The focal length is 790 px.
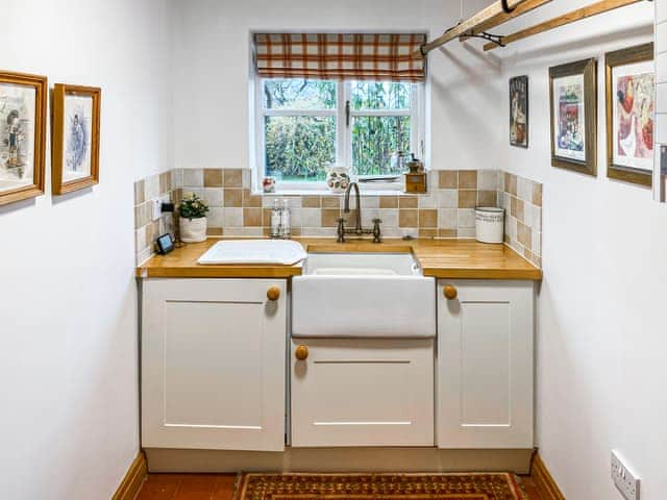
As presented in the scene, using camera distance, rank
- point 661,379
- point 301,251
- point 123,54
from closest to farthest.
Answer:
point 661,379 → point 123,54 → point 301,251

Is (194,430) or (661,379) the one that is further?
(194,430)

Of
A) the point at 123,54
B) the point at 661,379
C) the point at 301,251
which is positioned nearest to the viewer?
the point at 661,379

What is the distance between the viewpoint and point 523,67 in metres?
3.31

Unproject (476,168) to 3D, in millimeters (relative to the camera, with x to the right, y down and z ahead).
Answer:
(704, -402, 3859)

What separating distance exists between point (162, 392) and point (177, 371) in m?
0.11

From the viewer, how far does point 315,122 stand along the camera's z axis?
411 centimetres

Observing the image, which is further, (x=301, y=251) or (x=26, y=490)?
(x=301, y=251)

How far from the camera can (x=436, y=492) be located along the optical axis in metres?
3.16

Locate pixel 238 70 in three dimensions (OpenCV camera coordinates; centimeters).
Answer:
(-46, -87, 380)

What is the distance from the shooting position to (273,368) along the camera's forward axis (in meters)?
3.22

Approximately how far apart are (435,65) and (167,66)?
1.27 metres

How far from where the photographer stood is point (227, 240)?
3.82m

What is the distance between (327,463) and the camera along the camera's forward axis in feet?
11.0

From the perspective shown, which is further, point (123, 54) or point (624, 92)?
point (123, 54)

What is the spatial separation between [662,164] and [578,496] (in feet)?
5.06

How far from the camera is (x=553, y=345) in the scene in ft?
9.75

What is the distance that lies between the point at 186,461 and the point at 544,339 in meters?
1.58

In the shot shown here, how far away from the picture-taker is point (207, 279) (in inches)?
126

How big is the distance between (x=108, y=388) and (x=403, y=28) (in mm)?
2157

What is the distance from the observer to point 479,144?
385cm

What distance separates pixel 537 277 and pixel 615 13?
45.8 inches

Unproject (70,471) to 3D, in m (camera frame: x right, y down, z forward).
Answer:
(-0.81, 0.68, 2.42)
